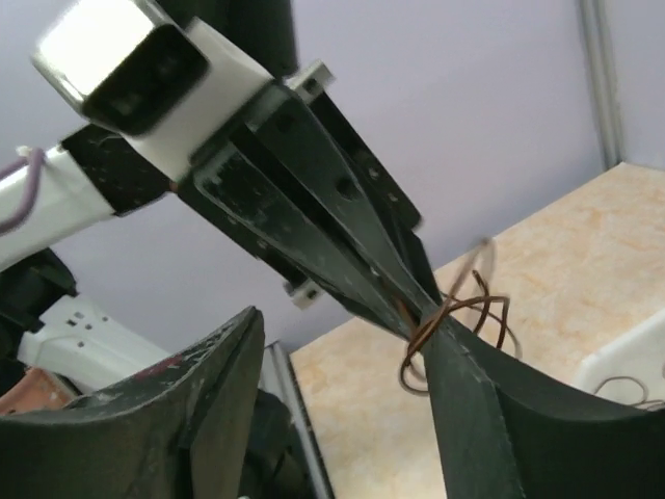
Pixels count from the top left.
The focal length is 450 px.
[request] Give me the depth of pixel x=561, y=375.
[A] 49.6 centimetres
[B] 82.0 centimetres
[reply] A
[request] which one closer to camera, pixel x=139, y=358 or pixel x=501, y=50?
[A] pixel x=501, y=50
[B] pixel x=139, y=358
[reply] B
[request] From this vantage point, how far off is pixel x=490, y=355?
[A] 9.8 centimetres
[B] 6.9 centimetres
[reply] A
[request] In this picture, how far from the camera is pixel x=198, y=175?
[A] 73.4 centimetres
[B] 17.1 centimetres
[C] 35.5 centimetres
[reply] B
